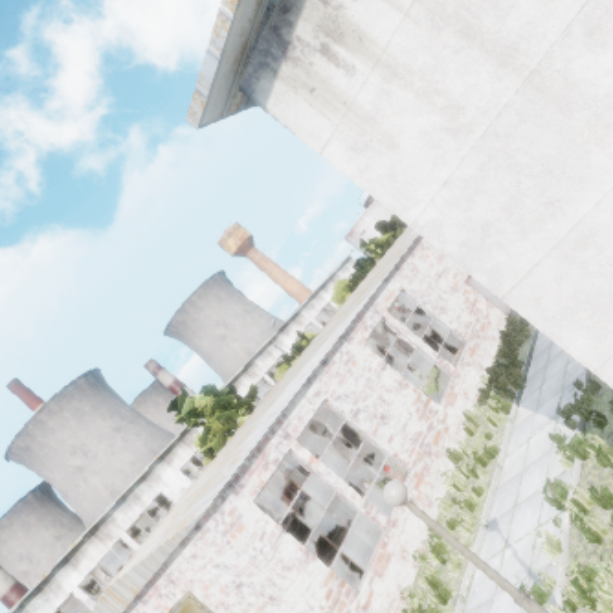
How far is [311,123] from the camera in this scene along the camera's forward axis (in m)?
6.72

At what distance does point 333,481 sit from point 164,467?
3776cm

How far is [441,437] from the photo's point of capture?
18.4m

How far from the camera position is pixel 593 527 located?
935cm

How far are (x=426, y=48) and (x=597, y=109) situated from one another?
1818 millimetres

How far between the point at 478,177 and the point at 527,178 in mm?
536

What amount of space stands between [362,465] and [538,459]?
26.9ft

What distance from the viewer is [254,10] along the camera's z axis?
6058 millimetres

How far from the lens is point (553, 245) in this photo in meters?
6.04

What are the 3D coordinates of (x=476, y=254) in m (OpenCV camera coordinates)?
(1.97, -0.61, 6.56)

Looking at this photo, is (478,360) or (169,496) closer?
(478,360)

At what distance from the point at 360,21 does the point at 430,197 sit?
81.9 inches

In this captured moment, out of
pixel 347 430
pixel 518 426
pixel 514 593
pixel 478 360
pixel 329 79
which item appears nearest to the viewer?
pixel 329 79

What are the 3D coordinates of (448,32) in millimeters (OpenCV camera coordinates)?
(1418, -2752, 5380)

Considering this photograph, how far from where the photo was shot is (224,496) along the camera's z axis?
14.7 m

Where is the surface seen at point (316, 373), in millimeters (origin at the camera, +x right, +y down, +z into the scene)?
(414, 1799, 17871)

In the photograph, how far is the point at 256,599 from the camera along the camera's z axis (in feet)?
50.6

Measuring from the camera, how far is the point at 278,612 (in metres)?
15.3

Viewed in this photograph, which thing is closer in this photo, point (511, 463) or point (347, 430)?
point (511, 463)

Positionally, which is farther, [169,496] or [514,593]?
[169,496]

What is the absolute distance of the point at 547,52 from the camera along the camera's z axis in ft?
16.5

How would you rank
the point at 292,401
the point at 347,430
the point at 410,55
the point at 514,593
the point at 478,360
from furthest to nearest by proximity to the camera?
1. the point at 347,430
2. the point at 478,360
3. the point at 292,401
4. the point at 514,593
5. the point at 410,55

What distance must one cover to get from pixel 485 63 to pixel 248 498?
1202 centimetres
